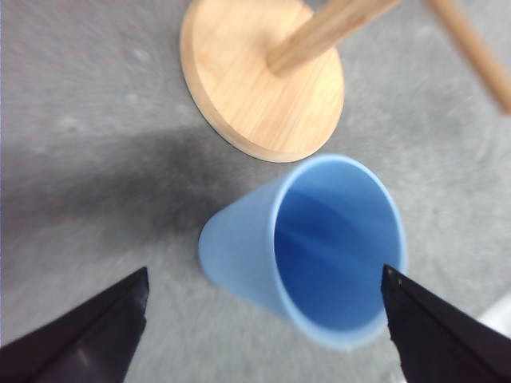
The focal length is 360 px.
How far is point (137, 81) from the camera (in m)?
0.241
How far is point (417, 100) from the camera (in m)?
0.408
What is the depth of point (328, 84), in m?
0.319
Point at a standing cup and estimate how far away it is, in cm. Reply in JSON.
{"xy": [320, 247], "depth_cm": 23.1}
